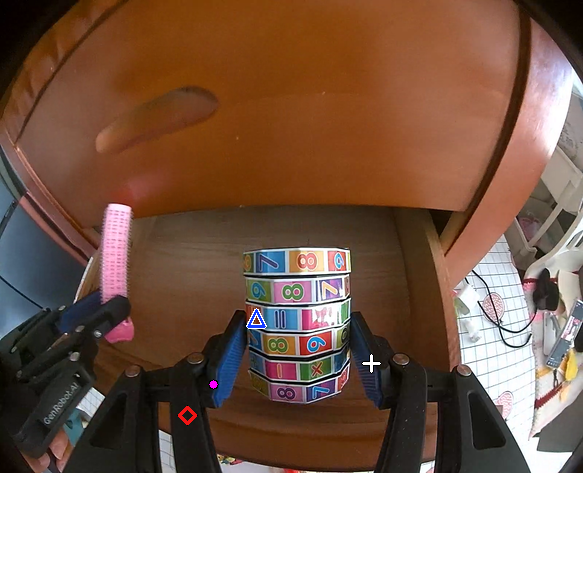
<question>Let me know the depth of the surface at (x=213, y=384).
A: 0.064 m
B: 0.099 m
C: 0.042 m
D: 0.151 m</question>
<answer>A</answer>
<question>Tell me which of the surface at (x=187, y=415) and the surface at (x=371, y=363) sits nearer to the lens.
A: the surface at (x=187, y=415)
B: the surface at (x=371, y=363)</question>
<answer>A</answer>
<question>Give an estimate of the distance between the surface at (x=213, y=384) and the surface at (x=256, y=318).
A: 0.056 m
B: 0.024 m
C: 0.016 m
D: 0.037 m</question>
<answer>D</answer>
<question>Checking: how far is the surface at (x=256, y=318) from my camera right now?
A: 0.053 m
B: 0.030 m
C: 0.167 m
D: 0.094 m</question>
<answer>D</answer>
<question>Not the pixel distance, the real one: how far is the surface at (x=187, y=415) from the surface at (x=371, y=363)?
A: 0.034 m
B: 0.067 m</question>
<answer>B</answer>
